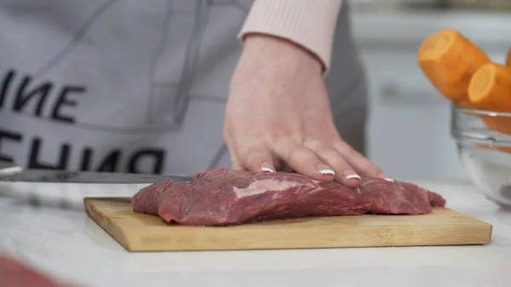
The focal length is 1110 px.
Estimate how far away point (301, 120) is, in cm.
98.1
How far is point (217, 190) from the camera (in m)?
0.81
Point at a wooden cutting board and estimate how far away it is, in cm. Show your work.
Location: (285, 232)
Edge pixels: (91, 218), (490, 232)
Apparent span = sqrt((490 - 91)**2 + (232 - 218)**2) = 399 px
Real span ~ 28.9 cm
Depth = focal length * real span / apparent span = 1110 * 28.9 / 399 = 80.4 cm
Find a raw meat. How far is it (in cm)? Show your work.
Location: (274, 198)
Edge pixels: (131, 201), (443, 198)
Apparent span = sqrt((443 - 131)**2 + (201 - 198)**2) = 312 px
Real span ~ 23.2 cm
Depth = focal length * real span / apparent span = 1110 * 23.2 / 312 = 82.5 cm
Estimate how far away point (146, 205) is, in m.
0.82
